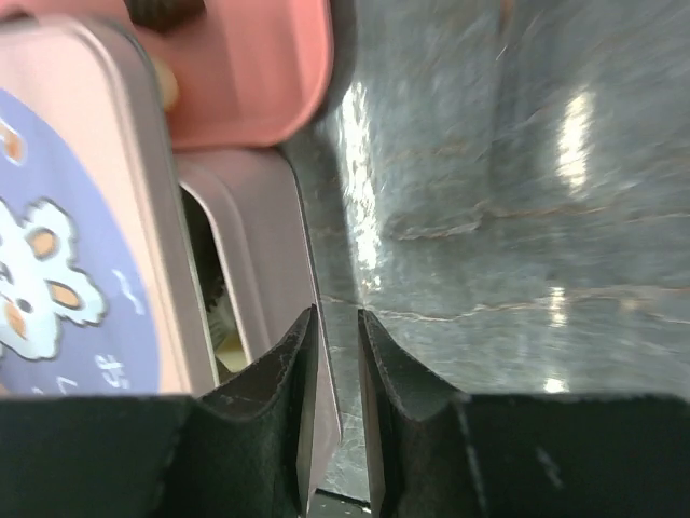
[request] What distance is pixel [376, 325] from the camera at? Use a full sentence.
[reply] From the lens, pixel [376, 325] is about 12.6 cm away.
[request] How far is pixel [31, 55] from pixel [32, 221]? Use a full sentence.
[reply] The actual distance between pixel [31, 55] and pixel [32, 221] is close to 6.3 cm.
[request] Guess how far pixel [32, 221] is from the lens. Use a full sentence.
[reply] The camera depth at pixel [32, 221] is 15.8 cm.
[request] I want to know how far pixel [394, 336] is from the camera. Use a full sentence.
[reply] The z-distance from the camera to pixel [394, 336] is 19.8 cm.
